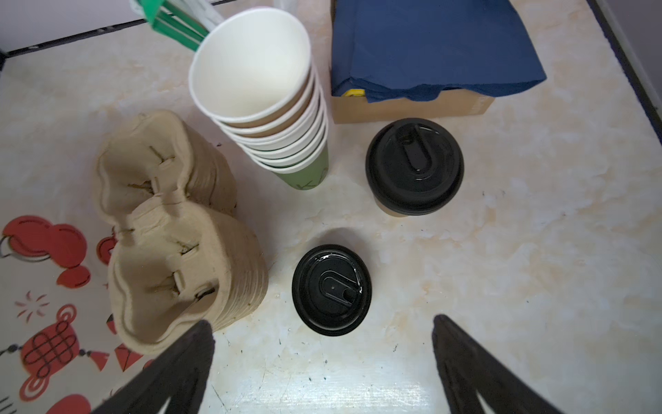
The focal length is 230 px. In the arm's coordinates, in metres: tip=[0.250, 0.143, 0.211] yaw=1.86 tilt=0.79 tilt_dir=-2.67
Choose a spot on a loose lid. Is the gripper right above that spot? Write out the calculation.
Loose lid: pixel (331, 288)
Where the gripper would land: (353, 298)
Gap right in the picture ≈ -0.026 m
Gap up in the picture ≈ 0.011 m
Picture right, in the arm's axes = (cos(yaw), sin(yaw)) = (cos(1.86), sin(1.86)) = (-0.285, 0.958)
Picture up, in the arm's axes = (-sin(yaw), cos(yaw)) = (-0.958, -0.285)
Move = gap right * picture right + gap up * picture up = -0.026 * (-0.285, 0.958) + 0.011 * (-0.958, -0.285) = (-0.003, -0.028) m
Goal = tip + move = (0.250, 0.143) + (-0.003, -0.028) = (0.247, 0.115) m
Length of the move = sqrt((-0.003)^2 + (-0.028)^2) = 0.028 m
Lined up (within 0.02 m)? 0.028 >= 0.02, so no
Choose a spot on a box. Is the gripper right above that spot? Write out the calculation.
Box: pixel (412, 109)
Where the gripper would land: (353, 298)
Gap right in the picture ≈ 0.086 m
Gap up in the picture ≈ 0.220 m
Picture right, in the arm's axes = (cos(yaw), sin(yaw)) = (cos(1.86), sin(1.86)) = (-0.285, 0.958)
Picture up, in the arm's axes = (-sin(yaw), cos(yaw)) = (-0.958, -0.285)
Move = gap right * picture right + gap up * picture up = 0.086 * (-0.285, 0.958) + 0.220 * (-0.958, -0.285) = (-0.235, 0.020) m
Goal = tip + move = (0.250, 0.143) + (-0.235, 0.020) = (0.015, 0.163) m
Length of the move = sqrt((-0.235)^2 + 0.020^2) = 0.236 m
Lined up (within 0.02 m)? 0.236 >= 0.02, so no
